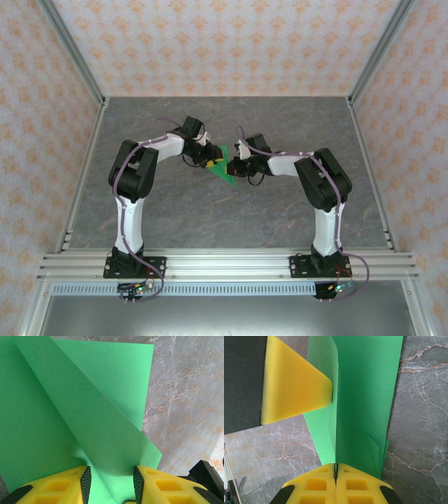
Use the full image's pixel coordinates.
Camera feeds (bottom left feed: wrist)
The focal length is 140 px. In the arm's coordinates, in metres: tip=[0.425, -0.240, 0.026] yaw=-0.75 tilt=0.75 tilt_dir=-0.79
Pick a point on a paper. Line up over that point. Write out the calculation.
Paper: pixel (87, 406)
Spot straight below the gripper: (112, 471)
Error right in the image ~ -0.012 m
Error up in the image ~ 0.050 m
Image right, in the arm's axes = (cos(yaw), sin(yaw)) = (cos(-0.75), sin(-0.75)) = (0.732, -0.682)
Image up, in the arm's axes = (-sin(yaw), cos(yaw)) = (0.682, 0.732)
Move = error right * image right + error up * image up = -0.012 * (0.732, -0.682) + 0.050 * (0.682, 0.732) = (0.025, 0.045) m
Goal = tip + move = (0.425, -0.240) + (0.025, 0.045) = (0.450, -0.195) m
Length of the move = sqrt(0.025**2 + 0.045**2) = 0.051 m
Lined up already (within 0.02 m)? 0.051 >= 0.02, so no
